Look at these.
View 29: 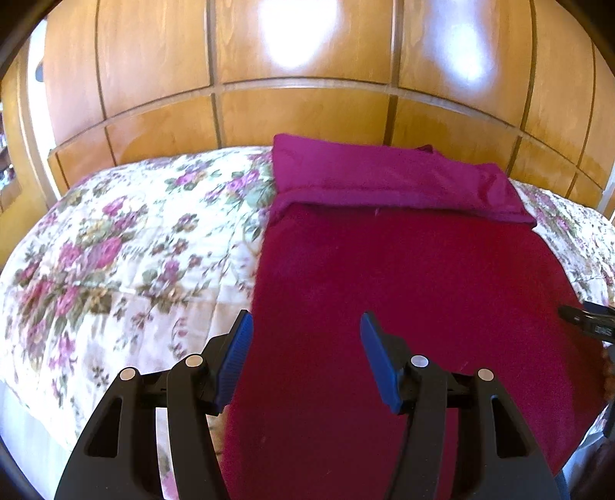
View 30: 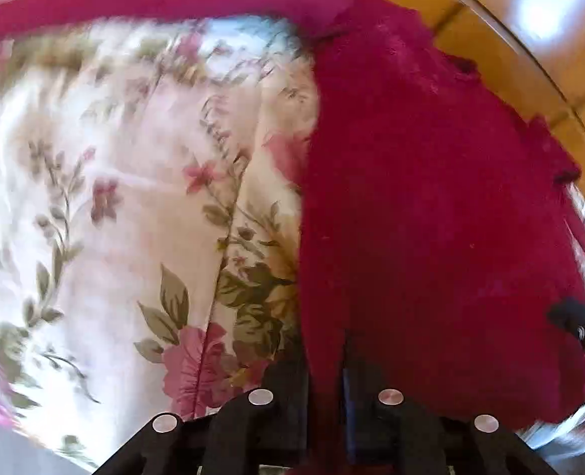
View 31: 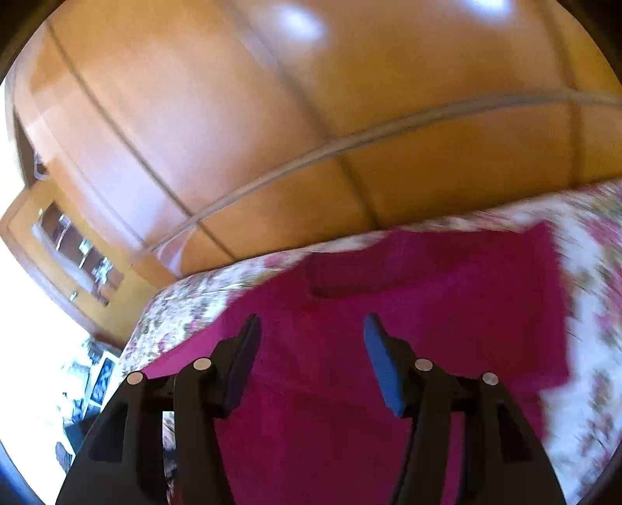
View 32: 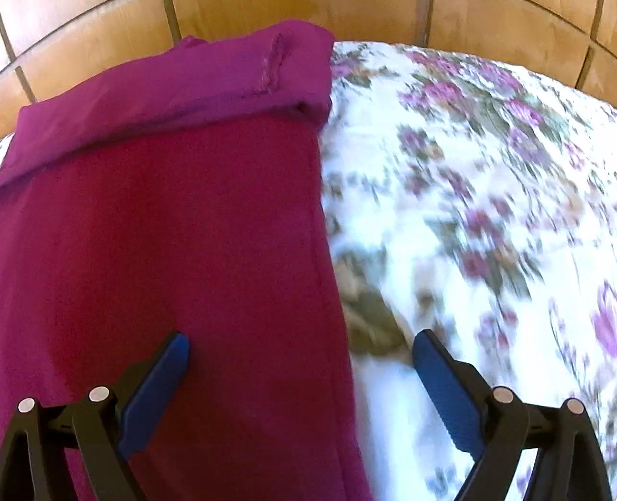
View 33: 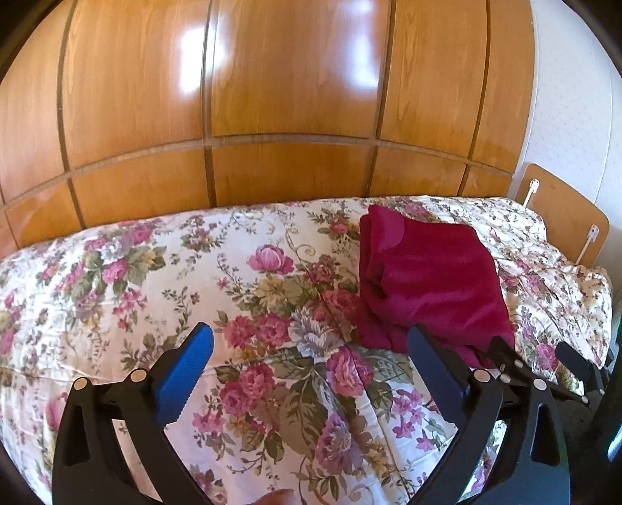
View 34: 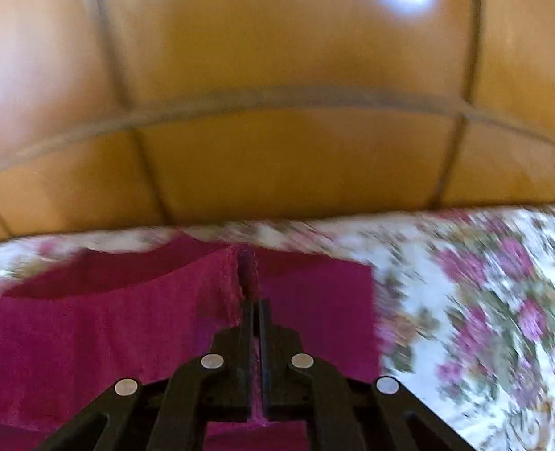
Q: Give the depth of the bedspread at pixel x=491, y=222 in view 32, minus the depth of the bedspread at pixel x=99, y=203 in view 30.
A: 50 millimetres.
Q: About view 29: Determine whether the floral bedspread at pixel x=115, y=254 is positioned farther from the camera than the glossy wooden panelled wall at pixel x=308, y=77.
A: No.
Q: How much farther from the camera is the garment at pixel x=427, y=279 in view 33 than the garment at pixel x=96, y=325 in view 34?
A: 47 millimetres.
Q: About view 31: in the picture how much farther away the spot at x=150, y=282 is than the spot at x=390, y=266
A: 584 millimetres.
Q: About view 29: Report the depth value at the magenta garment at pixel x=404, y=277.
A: 183 millimetres.
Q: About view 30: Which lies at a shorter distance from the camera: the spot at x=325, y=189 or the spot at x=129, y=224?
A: The spot at x=129, y=224.
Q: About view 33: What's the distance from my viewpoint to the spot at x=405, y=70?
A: 376 millimetres.
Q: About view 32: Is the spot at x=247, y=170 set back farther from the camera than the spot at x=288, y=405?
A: Yes.
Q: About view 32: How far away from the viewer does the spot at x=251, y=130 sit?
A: 174 millimetres.
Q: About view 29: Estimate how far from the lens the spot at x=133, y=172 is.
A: 363 millimetres.
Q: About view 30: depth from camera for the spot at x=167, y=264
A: 100 millimetres.
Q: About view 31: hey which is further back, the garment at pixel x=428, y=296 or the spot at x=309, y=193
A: The spot at x=309, y=193.
